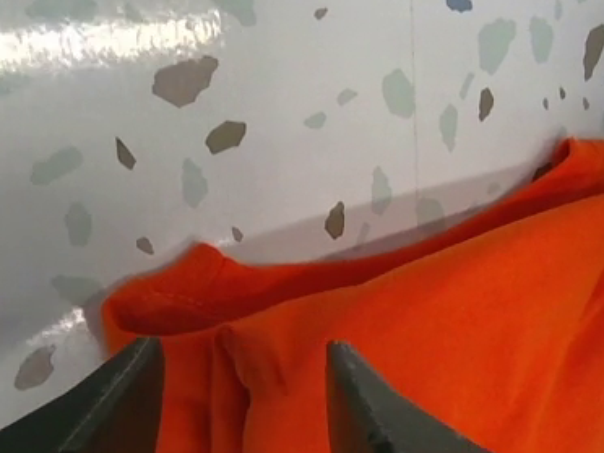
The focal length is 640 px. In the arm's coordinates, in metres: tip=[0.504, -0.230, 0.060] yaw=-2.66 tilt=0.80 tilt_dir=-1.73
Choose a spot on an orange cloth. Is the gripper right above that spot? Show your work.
Orange cloth: pixel (505, 322)
Where the gripper would land: (173, 304)
Offset right in the image ≈ 0.112 m
Offset up in the image ≈ -0.018 m
Image right, in the arm's axes = (cos(yaw), sin(yaw)) = (cos(-2.66), sin(-2.66)) = (-0.886, -0.463)
Image up, in the arm's axes = (-sin(yaw), cos(yaw)) = (0.463, -0.886)
Move = offset right × image right + offset up × image up = 0.112 × (-0.886, -0.463) + (-0.018) × (0.463, -0.886) = (-0.108, -0.036) m
New position = tip + move = (0.504, -0.230) + (-0.108, -0.036) = (0.396, -0.266) m
Distance to move = √((-0.108)² + (-0.036)²) = 0.114 m
Lined up (within 0.02 m)? 0.114 ≥ 0.02, so no
